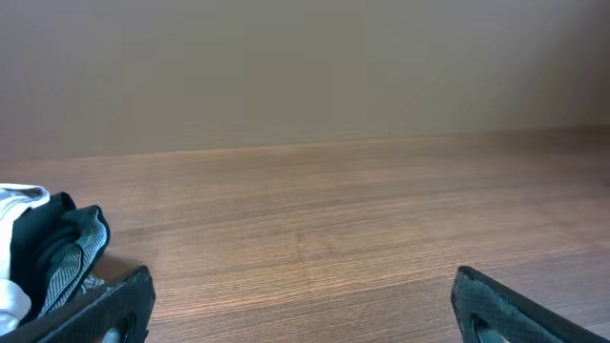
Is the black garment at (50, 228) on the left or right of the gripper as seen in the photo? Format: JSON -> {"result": "left"}
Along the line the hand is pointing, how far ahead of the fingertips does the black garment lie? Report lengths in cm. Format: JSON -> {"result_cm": 13.7}
